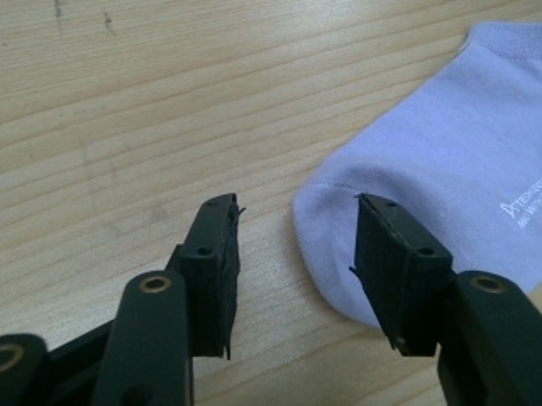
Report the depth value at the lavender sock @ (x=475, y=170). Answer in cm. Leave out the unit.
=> 14.5
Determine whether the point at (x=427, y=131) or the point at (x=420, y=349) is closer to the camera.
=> point at (x=420, y=349)
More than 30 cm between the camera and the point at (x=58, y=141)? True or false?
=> false
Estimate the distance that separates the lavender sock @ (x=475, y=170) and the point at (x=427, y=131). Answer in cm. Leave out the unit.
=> 2.4
